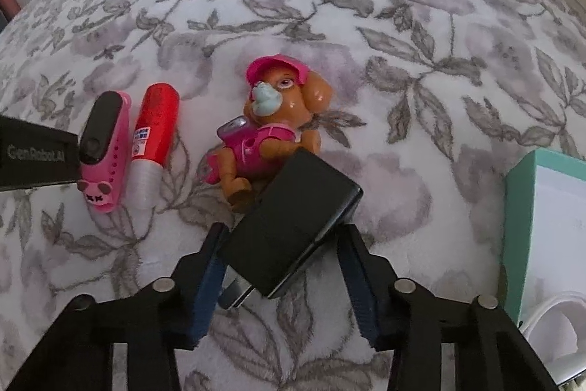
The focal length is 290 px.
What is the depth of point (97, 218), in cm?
14.7
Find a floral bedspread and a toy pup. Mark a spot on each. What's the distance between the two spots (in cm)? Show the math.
Floral bedspread: pixel (457, 69), depth ≈ 16.0 cm
Toy pup: pixel (287, 92), depth ≈ 13.1 cm
Difference in the image plane ≈ 11.7 cm
Depth difference = 16.0 − 13.1 = 2.9 cm
Total distance = √(difference in the image plane² + depth difference²) = √(11.7² + 2.9²) = 12.1 cm
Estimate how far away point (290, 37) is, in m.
0.187
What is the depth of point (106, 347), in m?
0.057
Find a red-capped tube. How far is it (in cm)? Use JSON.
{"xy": [158, 112], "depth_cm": 15.3}
